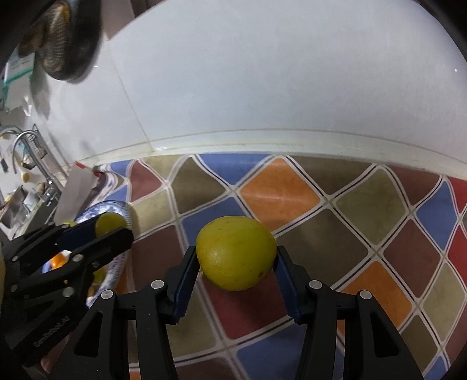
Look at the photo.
Operator: If the small fruit at (107,222) were in the middle of the frame, which direction, left or right, would the camera turn to put the larger yellow-green fruit at (235,248) there instead?
Robot: Right
Operator: Cutting the photo along a vertical line between the small fruit at (107,222) and the larger yellow-green fruit at (235,248), which half, right or left, would the larger yellow-green fruit at (235,248) end up in?
Robot: Right
